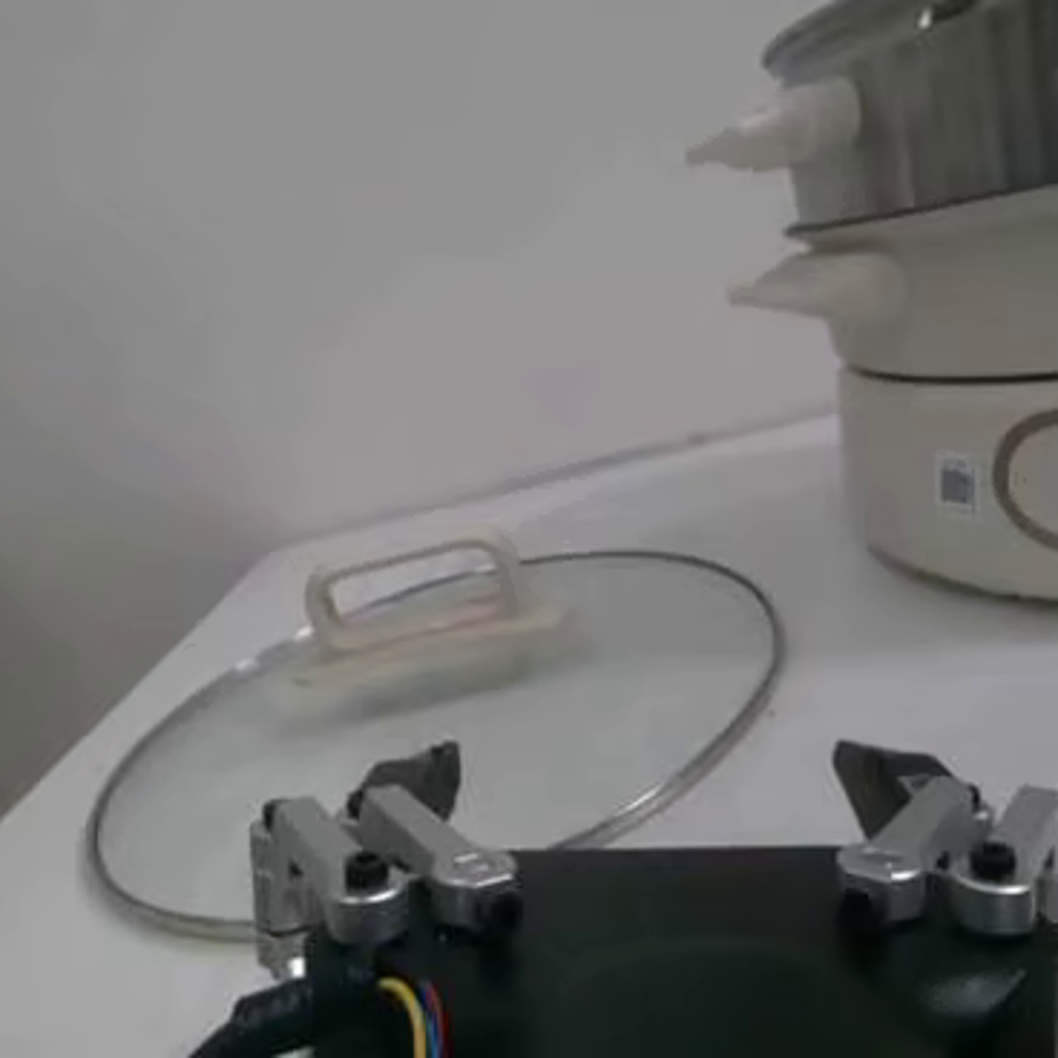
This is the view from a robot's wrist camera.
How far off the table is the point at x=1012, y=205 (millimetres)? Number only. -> 148
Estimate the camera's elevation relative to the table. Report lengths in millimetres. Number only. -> 171
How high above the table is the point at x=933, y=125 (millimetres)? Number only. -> 176
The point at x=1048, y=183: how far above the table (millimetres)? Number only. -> 152
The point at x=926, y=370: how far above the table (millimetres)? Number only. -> 95
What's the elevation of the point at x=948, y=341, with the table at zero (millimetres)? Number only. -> 105
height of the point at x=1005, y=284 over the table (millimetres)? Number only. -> 123
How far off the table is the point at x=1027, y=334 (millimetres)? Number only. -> 106
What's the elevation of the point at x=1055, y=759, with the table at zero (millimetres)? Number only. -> 0
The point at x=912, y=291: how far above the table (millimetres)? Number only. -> 124
